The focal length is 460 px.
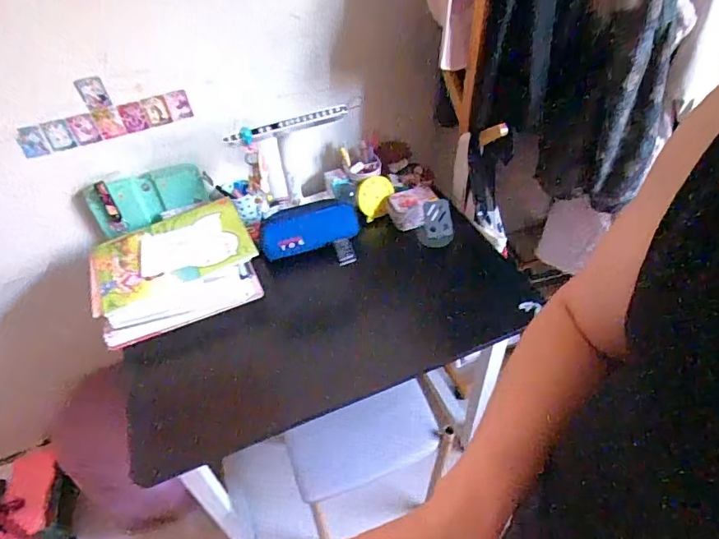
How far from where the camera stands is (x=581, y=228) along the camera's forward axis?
114.9 centimetres

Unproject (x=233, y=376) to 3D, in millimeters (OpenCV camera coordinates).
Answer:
(-298, 253, 1093)

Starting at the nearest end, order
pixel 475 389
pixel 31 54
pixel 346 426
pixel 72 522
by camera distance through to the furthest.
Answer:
pixel 31 54
pixel 346 426
pixel 72 522
pixel 475 389

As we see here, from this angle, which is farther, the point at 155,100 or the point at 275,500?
the point at 275,500

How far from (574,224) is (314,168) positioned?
684 millimetres

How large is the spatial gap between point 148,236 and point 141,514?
864 millimetres

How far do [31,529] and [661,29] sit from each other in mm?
1803

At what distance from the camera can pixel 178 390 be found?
111.4 centimetres

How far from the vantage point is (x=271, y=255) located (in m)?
1.015

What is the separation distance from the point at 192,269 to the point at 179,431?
0.478 m

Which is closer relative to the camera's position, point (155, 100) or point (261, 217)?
point (155, 100)

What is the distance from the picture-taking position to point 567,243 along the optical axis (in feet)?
3.895

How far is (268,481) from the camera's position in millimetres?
1311

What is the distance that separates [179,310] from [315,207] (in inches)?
15.15

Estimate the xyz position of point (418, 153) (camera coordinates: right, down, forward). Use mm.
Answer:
(163, -323, 1284)

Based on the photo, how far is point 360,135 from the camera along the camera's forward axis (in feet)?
3.774

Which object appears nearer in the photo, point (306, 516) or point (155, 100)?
point (155, 100)

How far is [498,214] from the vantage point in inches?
46.47

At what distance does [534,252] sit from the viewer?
126.8 centimetres

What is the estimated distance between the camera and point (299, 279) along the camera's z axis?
1.031 m

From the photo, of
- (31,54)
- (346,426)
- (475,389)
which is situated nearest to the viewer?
(31,54)

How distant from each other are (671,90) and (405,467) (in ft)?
3.102

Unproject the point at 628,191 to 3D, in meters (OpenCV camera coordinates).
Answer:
(0.564, -0.163, 0.973)
